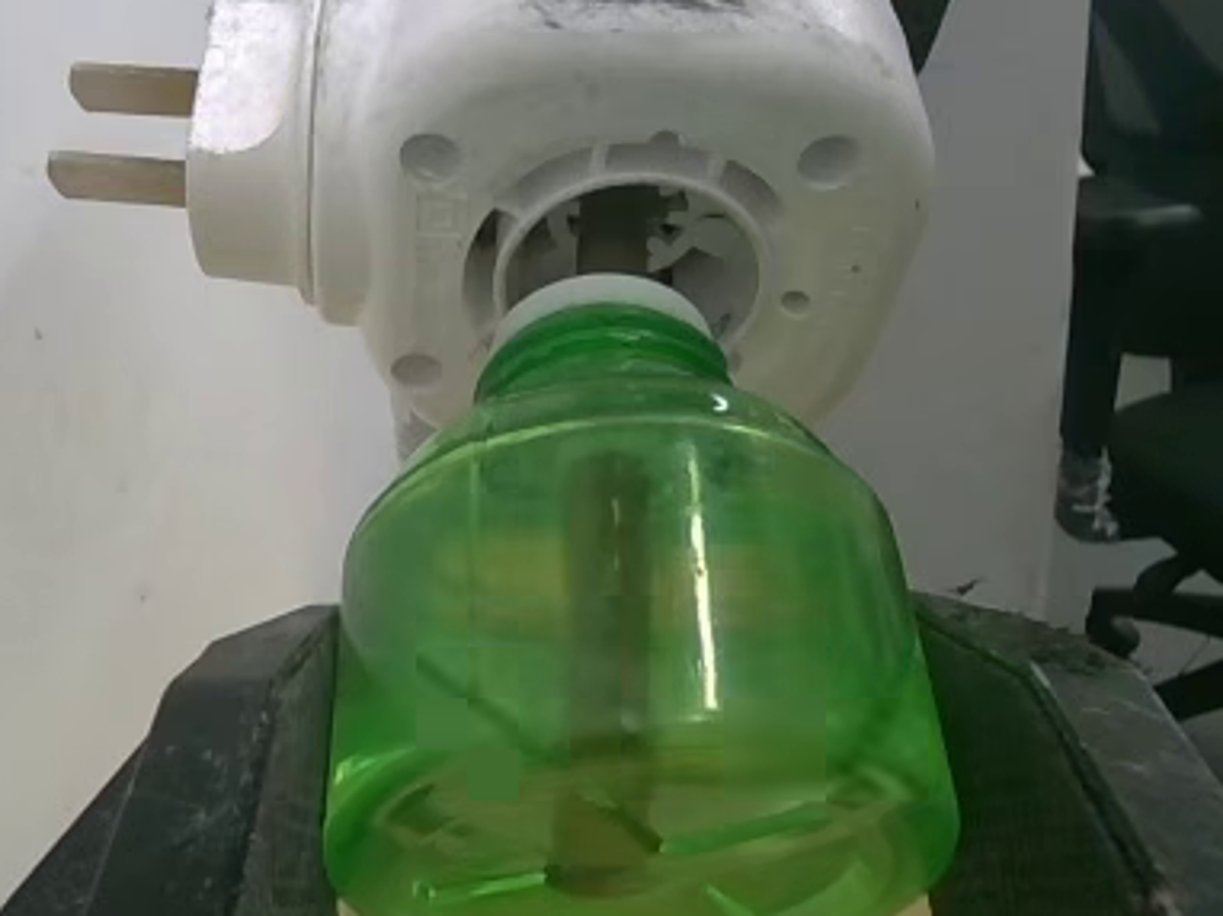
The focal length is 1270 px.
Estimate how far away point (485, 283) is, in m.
0.116
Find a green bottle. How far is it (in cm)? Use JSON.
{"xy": [635, 722], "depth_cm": 7.6}
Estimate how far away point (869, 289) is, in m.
0.120
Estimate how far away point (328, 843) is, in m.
0.085
